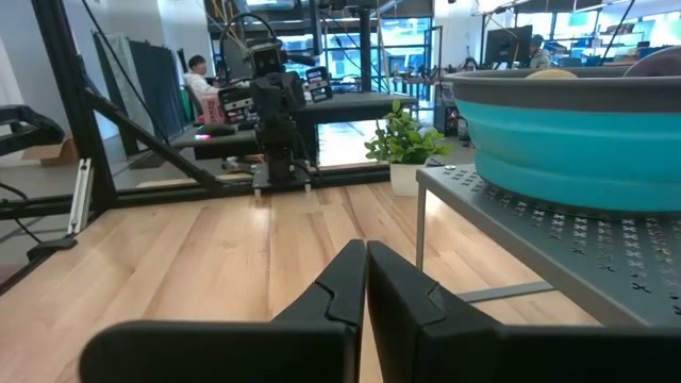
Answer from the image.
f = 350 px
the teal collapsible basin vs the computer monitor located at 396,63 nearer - The teal collapsible basin
